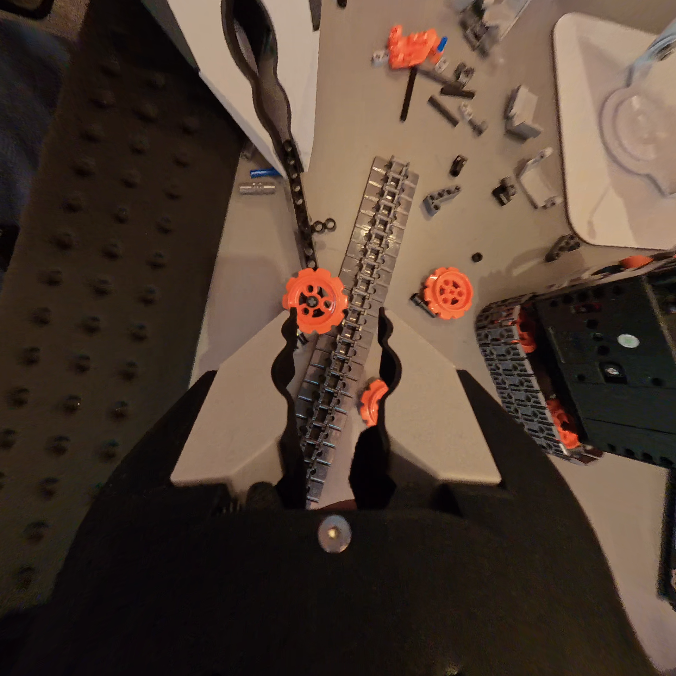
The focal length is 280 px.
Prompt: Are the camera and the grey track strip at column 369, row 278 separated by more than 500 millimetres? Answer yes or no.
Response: No

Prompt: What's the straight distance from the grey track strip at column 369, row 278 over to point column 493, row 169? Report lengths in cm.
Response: The segment joining the grey track strip at column 369, row 278 and point column 493, row 169 has a length of 15.4 centimetres.

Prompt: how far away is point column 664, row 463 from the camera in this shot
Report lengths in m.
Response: Seen from the camera, point column 664, row 463 lies at a depth of 0.150 metres.

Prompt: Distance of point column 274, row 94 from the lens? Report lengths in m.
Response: In this image, the depth of point column 274, row 94 is roughly 0.205 metres.

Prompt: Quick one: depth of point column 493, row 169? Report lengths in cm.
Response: The distance from the camera to point column 493, row 169 is 24.4 centimetres.

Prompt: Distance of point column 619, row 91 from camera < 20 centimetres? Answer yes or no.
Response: No

